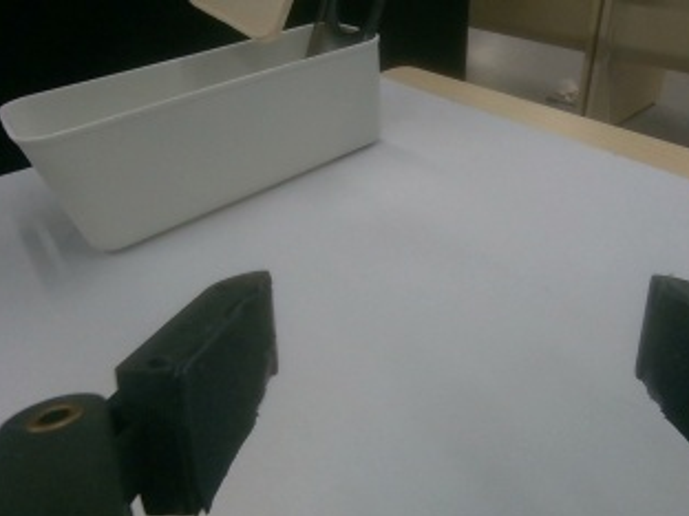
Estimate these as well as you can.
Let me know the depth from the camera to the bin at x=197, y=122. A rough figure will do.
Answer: Around 34 centimeters.
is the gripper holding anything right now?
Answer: No, the jaws are open with nothing between them.
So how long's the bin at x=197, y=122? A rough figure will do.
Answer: Around 26 centimeters.
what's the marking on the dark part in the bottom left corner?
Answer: It has a brass-coloured ring around a hole.
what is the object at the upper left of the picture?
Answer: It's a long white open-topped plastic bin.
